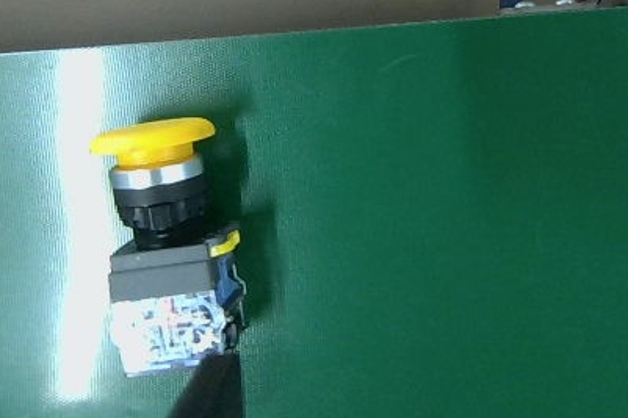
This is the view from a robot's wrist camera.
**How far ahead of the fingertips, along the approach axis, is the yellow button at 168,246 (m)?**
0.080

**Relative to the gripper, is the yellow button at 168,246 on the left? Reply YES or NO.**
YES

